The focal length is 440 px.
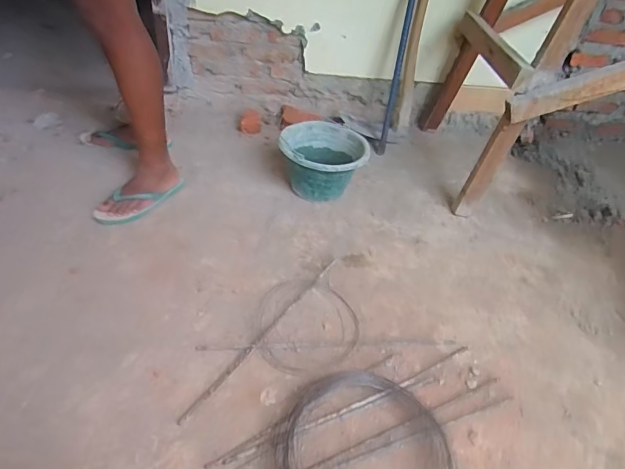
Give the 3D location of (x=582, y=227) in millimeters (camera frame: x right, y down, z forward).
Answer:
(803, -21, 1319)

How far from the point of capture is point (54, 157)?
135.8 cm

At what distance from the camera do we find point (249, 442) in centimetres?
76.9

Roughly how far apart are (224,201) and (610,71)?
1.017 meters

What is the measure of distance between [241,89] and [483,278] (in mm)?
1072

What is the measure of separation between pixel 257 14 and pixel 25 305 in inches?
43.69

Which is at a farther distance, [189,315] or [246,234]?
[246,234]

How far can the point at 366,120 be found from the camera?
168.3 cm

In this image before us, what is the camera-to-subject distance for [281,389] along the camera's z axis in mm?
849

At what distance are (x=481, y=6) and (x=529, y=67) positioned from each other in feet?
1.721

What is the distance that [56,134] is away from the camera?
1.431m

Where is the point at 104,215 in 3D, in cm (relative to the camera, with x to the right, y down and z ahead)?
(-54.1, -5.0, 115.5)

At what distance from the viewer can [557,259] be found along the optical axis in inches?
47.94

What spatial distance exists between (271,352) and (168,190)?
584 millimetres

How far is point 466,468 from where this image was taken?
783mm

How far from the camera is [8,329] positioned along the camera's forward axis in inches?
35.26

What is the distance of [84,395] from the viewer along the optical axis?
80.5cm

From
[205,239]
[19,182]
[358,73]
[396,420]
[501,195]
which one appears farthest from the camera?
[358,73]

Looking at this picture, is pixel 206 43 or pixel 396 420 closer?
pixel 396 420

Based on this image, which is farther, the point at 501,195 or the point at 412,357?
the point at 501,195

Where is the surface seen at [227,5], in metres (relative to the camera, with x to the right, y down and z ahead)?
(-0.278, -0.746, 1.448)

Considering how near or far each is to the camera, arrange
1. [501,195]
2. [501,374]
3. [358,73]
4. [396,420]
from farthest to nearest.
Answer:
[358,73]
[501,195]
[501,374]
[396,420]

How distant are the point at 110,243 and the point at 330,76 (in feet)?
3.176
